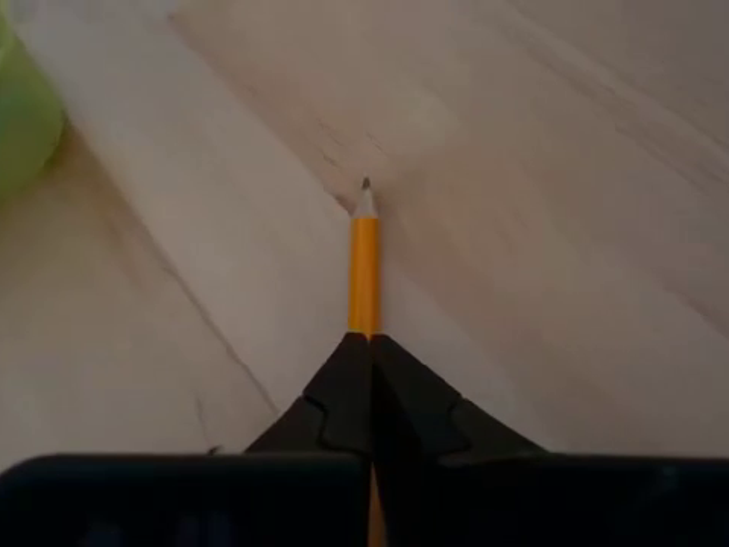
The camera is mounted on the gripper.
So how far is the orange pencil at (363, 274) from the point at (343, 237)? Roughly 15 millimetres.
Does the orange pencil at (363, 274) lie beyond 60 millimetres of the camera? Yes.
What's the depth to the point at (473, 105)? Roughly 151 millimetres.
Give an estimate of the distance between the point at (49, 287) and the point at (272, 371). Roughly 67 millimetres.
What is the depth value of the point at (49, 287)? Roughly 127 millimetres.
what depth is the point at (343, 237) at Roughly 129 millimetres.
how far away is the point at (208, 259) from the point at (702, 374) Roughly 125 millimetres.
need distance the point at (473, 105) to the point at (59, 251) Roughly 127 millimetres.
